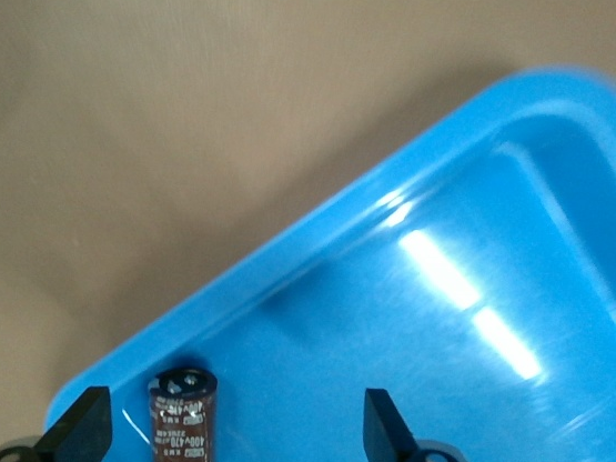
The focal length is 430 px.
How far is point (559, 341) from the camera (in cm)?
18.9
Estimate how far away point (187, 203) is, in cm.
18.7
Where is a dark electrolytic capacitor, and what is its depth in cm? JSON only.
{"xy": [183, 394], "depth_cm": 17.9}
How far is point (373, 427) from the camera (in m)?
0.138
